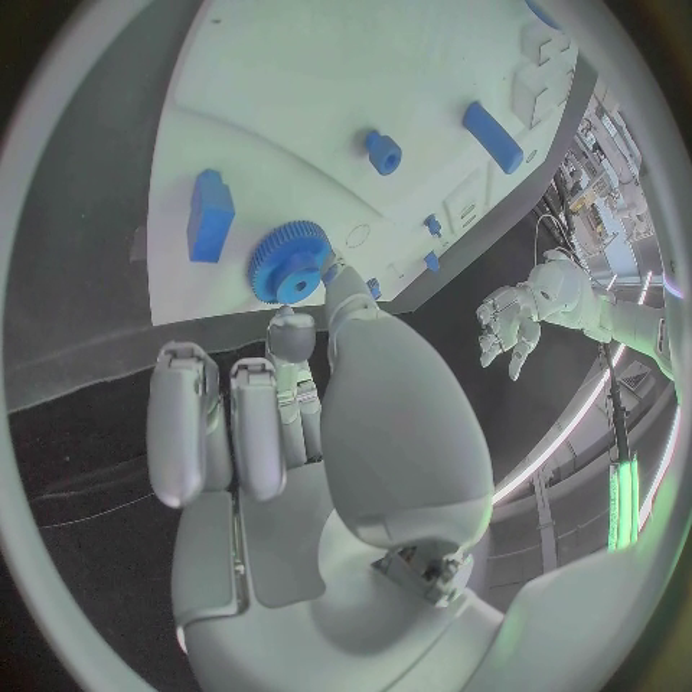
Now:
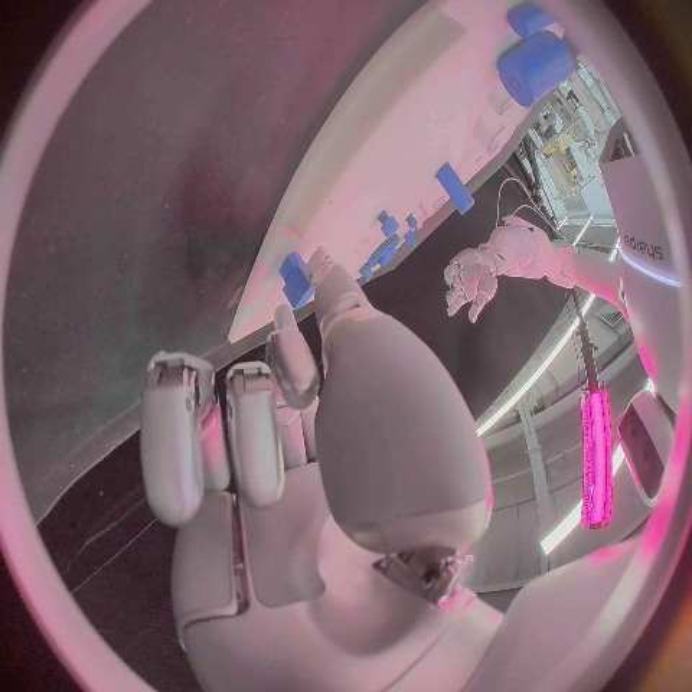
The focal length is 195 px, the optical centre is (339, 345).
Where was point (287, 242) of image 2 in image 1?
[189, 147]
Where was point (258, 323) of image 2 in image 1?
[196, 310]
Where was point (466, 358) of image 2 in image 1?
[485, 421]
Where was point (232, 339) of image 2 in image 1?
[158, 321]
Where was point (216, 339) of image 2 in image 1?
[136, 313]
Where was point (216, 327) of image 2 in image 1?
[127, 292]
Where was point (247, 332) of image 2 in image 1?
[179, 318]
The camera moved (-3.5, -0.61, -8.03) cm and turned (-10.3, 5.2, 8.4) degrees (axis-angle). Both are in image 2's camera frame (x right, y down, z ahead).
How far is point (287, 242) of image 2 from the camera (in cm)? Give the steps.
Same point in image 1: (189, 147)
Lens distortion: too large to triangulate
Estimated depth ≈ 10.8 cm
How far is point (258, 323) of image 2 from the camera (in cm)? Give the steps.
Same point in image 1: (196, 310)
Lens distortion: too large to triangulate
Estimated depth ≈ 18.2 cm
